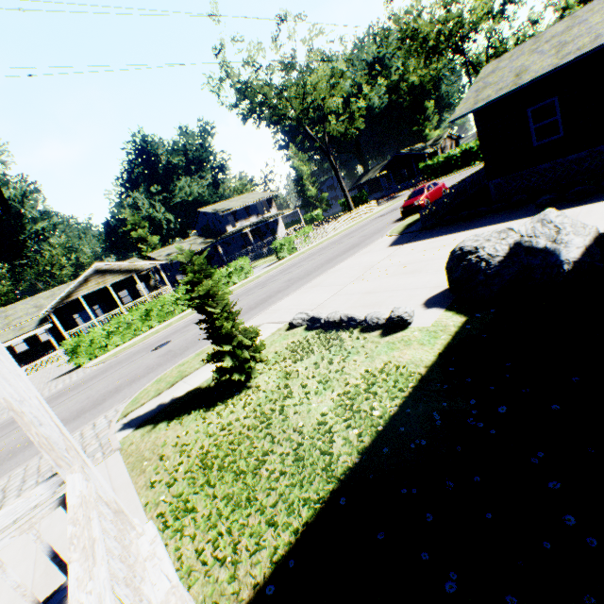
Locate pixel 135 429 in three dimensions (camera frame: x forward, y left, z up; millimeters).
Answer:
(7656, 4223, -3242)

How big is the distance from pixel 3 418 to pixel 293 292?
1585 centimetres

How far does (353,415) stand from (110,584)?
12.5 feet

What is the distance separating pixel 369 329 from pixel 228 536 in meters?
5.24

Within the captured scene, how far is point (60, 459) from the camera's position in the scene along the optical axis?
2641 mm

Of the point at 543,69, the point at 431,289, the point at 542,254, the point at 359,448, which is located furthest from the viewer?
the point at 543,69

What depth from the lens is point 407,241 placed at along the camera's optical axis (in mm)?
15453

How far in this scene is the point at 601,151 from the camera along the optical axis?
12320 mm

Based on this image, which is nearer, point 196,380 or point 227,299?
point 227,299

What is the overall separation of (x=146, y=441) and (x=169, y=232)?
5732 cm

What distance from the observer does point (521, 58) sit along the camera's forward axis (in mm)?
14352

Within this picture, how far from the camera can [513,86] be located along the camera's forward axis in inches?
488

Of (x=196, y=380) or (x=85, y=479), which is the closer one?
(x=85, y=479)

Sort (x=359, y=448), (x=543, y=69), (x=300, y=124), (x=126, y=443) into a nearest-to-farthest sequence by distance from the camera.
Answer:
(x=359, y=448) → (x=126, y=443) → (x=543, y=69) → (x=300, y=124)

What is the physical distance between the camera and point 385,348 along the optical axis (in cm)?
658

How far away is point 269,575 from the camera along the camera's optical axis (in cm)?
317

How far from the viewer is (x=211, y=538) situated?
3.95 metres

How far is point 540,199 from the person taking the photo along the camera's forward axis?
1133 cm

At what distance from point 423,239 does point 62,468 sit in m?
14.9

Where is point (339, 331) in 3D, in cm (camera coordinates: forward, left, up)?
(810, -100, -80)

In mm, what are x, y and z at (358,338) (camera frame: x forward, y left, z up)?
(7508, -1396, -903)

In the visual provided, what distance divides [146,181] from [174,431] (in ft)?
217

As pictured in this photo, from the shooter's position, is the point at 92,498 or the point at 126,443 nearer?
the point at 92,498
